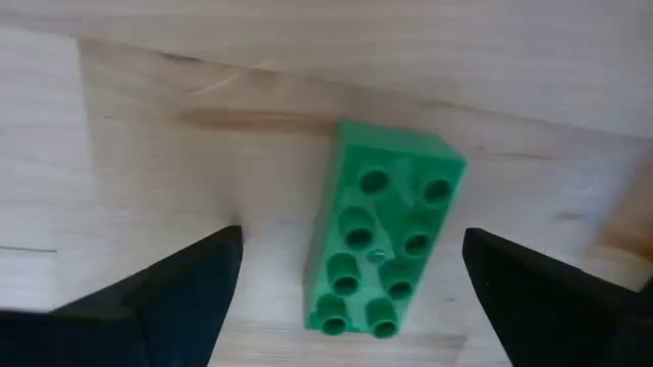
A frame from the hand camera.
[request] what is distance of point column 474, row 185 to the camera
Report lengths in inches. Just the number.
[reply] 4.1
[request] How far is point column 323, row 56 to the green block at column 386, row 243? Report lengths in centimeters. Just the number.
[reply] 5.1
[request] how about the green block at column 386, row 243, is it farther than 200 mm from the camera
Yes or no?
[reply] no
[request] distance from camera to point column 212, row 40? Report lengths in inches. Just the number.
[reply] 3.2
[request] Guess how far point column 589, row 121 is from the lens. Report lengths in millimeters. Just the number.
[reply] 94
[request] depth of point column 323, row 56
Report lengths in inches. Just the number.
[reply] 3.3
